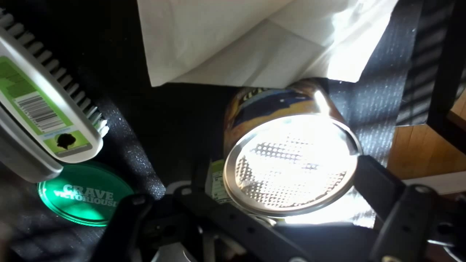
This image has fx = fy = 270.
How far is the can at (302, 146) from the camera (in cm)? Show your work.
True size ≈ 7.3 cm
Opposite edges: (226, 157), (357, 139)
Apparent size = √((357 - 226)² + (157 - 139)²) = 132 px
Depth = focal length · true size / apparent size = 270 · 7.3 / 132 = 14.9 cm
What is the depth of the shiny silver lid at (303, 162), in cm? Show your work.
True size ≈ 8.0 cm
Opposite edges: (223, 176), (359, 154)
Apparent size = √((359 - 223)² + (176 - 154)²) = 138 px
Depth = focal length · true size / apparent size = 270 · 8.0 / 138 = 15.7 cm
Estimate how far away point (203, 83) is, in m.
0.18
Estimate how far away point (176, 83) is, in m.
0.19
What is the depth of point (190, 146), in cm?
22.9
